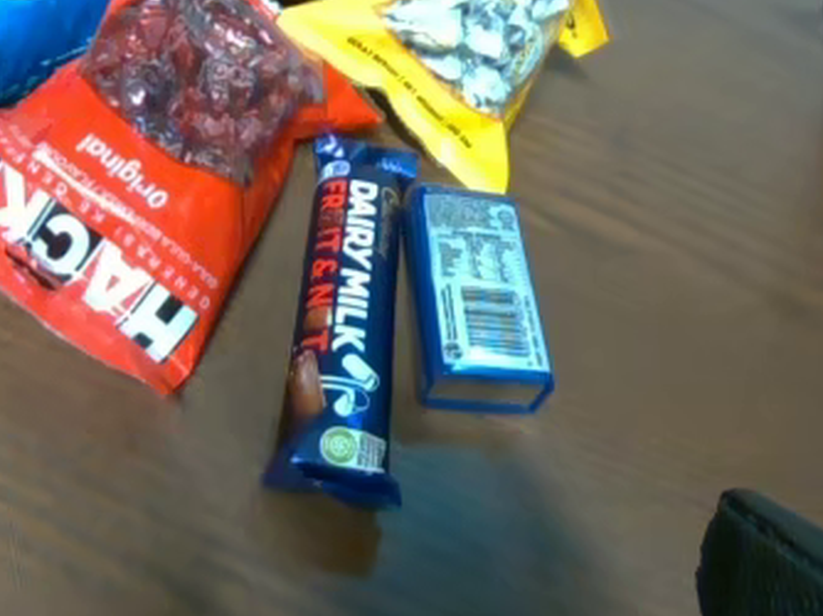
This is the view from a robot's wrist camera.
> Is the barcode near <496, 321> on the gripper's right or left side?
Right for the barcode near <496, 321>.
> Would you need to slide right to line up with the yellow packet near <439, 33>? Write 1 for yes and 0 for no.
1
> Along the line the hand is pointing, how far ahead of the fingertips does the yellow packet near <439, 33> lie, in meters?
0.244 m in the pointing direction.
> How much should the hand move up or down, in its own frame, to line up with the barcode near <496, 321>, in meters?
Move 0.059 m down.
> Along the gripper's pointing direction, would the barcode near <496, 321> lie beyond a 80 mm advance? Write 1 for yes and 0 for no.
1
